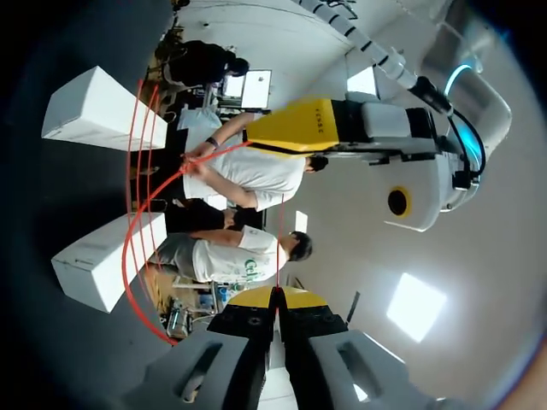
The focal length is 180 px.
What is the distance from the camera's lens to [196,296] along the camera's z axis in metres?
3.927

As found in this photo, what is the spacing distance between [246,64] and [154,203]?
1.475 m

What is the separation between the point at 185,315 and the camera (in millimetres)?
2014

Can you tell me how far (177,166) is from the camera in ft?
2.571

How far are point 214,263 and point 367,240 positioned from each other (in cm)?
178.5

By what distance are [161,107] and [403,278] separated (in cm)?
319.4

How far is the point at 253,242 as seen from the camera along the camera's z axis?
1087 millimetres

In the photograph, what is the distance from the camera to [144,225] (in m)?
0.267

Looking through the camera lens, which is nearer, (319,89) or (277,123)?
(277,123)

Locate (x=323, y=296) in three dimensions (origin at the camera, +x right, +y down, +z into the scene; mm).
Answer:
(811, 1581, 2897)

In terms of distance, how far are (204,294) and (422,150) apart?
5.332 metres

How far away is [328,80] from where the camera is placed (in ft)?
9.002

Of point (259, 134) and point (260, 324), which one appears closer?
point (260, 324)

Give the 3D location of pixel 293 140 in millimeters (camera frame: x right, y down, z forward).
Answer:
(8, -35, 89)

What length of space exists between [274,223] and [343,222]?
2560 mm

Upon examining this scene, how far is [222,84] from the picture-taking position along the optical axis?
1834 millimetres

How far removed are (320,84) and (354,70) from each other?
1137mm

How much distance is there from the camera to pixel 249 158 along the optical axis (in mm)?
840

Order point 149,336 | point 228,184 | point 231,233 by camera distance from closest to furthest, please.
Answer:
point 149,336, point 228,184, point 231,233

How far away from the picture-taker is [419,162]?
10.4cm

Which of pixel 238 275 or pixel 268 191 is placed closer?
pixel 268 191

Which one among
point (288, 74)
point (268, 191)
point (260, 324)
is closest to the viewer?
point (260, 324)

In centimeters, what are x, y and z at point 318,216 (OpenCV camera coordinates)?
(72.9, 13.9, 323.3)
